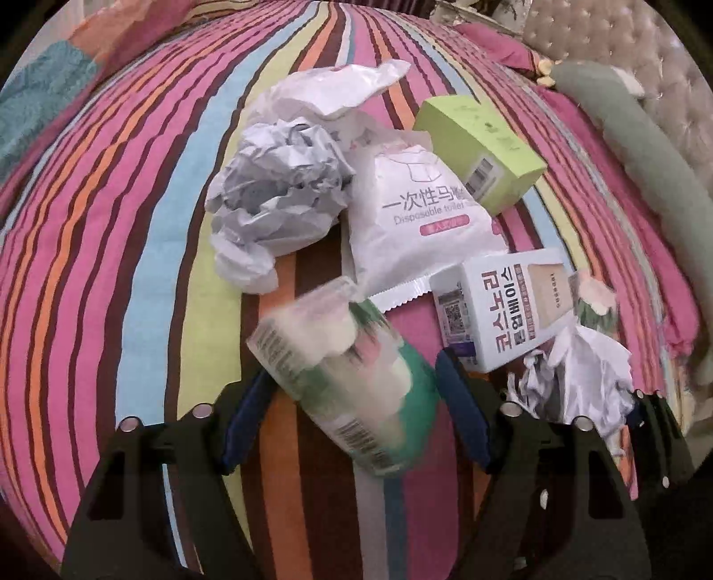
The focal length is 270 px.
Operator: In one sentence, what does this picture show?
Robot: It shows a gripper reaching for a green and white package among small boxes, packets and crumpled wrappers on a colourful striped cover.
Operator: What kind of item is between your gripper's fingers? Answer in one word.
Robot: Package
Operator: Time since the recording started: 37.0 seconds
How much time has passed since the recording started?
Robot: 37.0 seconds
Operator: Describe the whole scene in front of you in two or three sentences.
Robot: A brightly striped cover in pink, orange, blue, yellow and brown is spread out, with a small pile of items on it, including crumpled white paper or plastic, a white packet labelled as a disposable toilet item, a light green box and a white box with printed text. Two dark gripper fingers reach in from the bottom around a green and white package. A tufted beige surface and a grey-green cushion-like roll are visible at the upper right.
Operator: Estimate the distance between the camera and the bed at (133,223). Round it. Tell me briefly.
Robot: The bed at (133,223) sits 5 inches from the camera.
